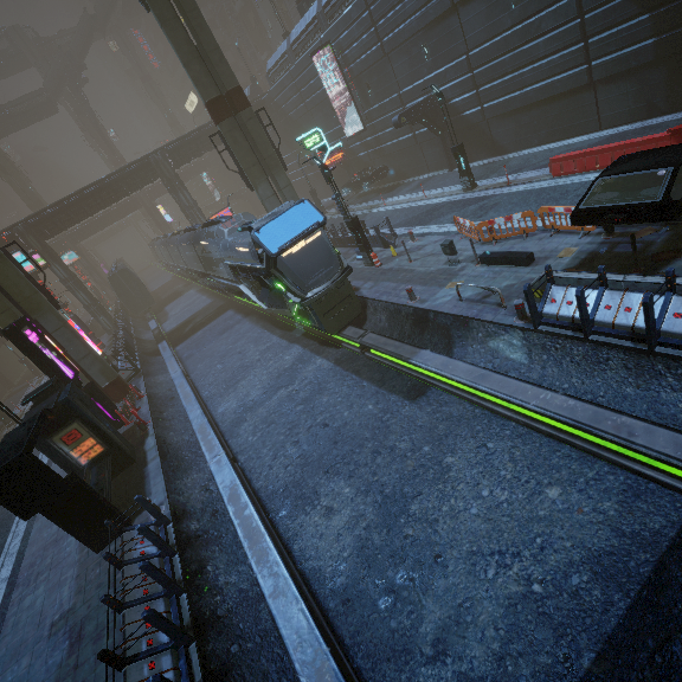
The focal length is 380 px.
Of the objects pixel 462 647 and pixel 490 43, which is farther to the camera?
pixel 490 43

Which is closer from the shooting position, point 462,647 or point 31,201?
point 462,647

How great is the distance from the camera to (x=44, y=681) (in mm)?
7925

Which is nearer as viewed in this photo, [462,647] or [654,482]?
[462,647]

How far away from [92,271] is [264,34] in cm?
4516

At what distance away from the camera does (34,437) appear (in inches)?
372

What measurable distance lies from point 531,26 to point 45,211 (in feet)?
128

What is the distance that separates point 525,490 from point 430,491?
1.95 metres

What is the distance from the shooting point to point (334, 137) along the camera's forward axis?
1373 inches

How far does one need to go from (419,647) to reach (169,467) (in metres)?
9.84

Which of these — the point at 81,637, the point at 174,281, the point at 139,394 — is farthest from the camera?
the point at 174,281

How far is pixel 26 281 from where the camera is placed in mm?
16893

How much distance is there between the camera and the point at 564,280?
31.4 feet

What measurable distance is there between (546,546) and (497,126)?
932 inches

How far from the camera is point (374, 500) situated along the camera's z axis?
30.1 ft

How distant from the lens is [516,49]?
19551 millimetres

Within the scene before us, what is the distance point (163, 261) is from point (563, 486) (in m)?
54.7

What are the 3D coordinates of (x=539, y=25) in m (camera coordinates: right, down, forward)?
(9.34, -14.92, 18.05)

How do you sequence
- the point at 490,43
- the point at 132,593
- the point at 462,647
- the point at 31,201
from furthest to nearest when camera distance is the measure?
the point at 31,201
the point at 490,43
the point at 132,593
the point at 462,647

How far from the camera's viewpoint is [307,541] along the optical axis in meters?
9.10

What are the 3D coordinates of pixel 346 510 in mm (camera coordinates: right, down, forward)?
(108, 4139, 9301)

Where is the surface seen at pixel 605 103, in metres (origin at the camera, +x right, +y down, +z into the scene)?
(12.50, -11.26, 18.27)

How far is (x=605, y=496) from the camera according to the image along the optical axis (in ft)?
23.1
